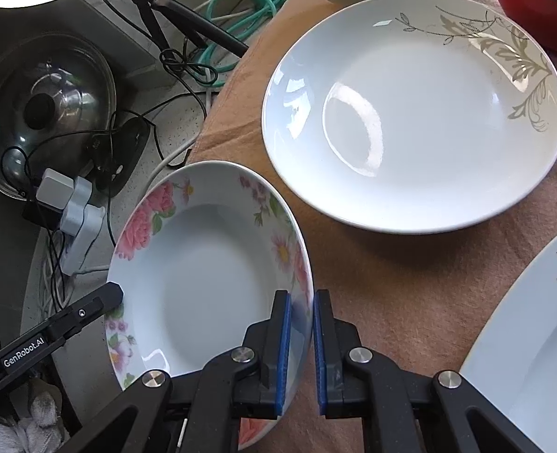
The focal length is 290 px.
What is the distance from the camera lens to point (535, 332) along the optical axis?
73 mm

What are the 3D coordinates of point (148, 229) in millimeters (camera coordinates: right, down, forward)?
(-99, 3, 203)

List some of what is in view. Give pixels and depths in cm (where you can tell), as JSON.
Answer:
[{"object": "peach cloth", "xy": [416, 283], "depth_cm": 12.5}, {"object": "glass pot lid", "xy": [47, 123]}]

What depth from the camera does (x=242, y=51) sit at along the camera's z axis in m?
0.280

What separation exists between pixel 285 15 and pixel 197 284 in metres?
0.275

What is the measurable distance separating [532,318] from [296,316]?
0.101m

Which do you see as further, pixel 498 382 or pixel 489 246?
pixel 489 246

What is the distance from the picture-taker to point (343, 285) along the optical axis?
5.66 inches

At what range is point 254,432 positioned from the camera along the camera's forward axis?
0.110 meters

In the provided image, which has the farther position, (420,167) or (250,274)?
(250,274)

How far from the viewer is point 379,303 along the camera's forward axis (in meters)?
0.131

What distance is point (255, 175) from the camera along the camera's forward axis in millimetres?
149

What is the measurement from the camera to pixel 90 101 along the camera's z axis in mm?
413

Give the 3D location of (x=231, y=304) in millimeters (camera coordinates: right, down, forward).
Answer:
(-29, 47, 168)

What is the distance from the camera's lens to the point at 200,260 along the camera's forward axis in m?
0.189

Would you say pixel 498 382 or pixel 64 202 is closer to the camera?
pixel 498 382

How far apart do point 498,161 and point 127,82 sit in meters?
0.589

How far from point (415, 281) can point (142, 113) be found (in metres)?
0.473
